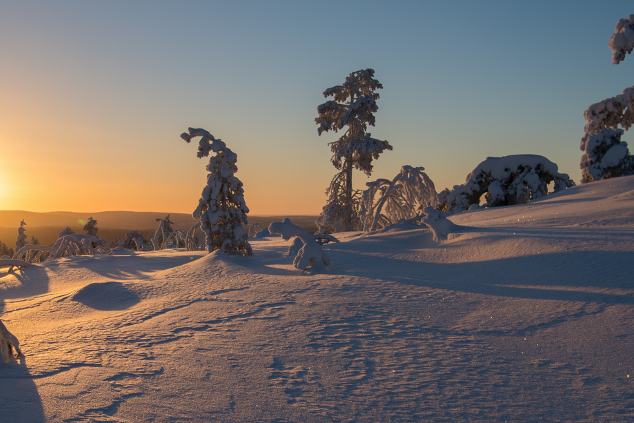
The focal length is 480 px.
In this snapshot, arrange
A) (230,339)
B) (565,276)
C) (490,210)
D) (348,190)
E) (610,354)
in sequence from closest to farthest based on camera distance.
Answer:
(610,354)
(230,339)
(565,276)
(490,210)
(348,190)

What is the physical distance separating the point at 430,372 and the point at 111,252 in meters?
12.7

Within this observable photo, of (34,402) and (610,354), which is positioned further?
(610,354)

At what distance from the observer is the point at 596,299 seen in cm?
503

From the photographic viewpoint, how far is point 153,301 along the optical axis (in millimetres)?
6638

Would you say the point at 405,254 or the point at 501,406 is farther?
the point at 405,254

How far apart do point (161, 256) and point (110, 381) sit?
344 inches

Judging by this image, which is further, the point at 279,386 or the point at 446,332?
the point at 446,332

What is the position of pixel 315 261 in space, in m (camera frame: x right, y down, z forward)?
(-0.05, 0.86, 7.90)

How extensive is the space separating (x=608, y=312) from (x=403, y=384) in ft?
7.70

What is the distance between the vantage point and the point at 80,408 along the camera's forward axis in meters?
2.96

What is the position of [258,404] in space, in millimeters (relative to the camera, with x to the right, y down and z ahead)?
(-415, 1359, 3175)

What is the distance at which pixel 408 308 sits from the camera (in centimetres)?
540

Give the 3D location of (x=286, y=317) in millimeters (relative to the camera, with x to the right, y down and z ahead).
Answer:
(-353, 1219, 5261)

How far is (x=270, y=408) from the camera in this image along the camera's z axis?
3.12 metres

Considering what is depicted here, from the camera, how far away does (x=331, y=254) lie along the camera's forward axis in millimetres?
9142

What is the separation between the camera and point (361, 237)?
11207 mm

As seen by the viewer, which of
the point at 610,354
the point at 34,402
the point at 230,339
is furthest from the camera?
the point at 230,339

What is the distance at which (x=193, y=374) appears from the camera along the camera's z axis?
3.69 metres

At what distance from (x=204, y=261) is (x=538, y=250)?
18.2ft

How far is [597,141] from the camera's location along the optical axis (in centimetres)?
2007

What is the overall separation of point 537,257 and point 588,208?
16.1ft

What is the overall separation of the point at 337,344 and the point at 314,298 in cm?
158
